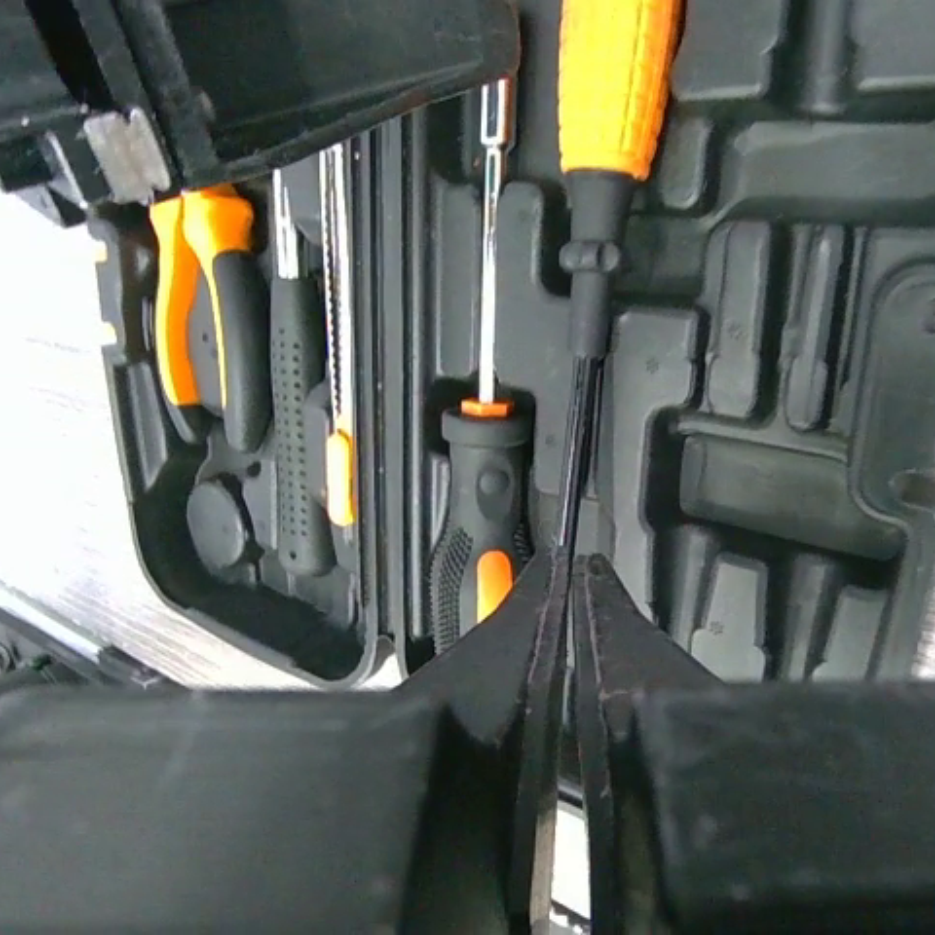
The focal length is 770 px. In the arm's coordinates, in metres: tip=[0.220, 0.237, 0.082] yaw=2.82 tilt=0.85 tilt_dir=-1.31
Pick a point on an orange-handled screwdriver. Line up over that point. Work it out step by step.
Orange-handled screwdriver: at (618, 43)
Going straight down, the gripper lands at: (681, 513)
Offset right in the image ≈ -0.010 m
Offset up in the image ≈ 0.105 m
Image right, in the arm's axes = (cos(yaw), sin(yaw)) = (cos(2.82), sin(2.82)) = (-0.949, 0.316)
Image up, in the arm's axes = (-sin(yaw), cos(yaw)) = (-0.316, -0.949)
Move = offset right * image right + offset up * image up = -0.010 * (-0.949, 0.316) + 0.105 * (-0.316, -0.949) = (-0.024, -0.103) m
Goal = tip + move = (0.220, 0.237) + (-0.024, -0.103) = (0.196, 0.134) m
Distance to move = sqrt((-0.024)^2 + (-0.103)^2) = 0.106 m
Lined up to begin with (within 0.02 m)? 0.106 >= 0.02, so no
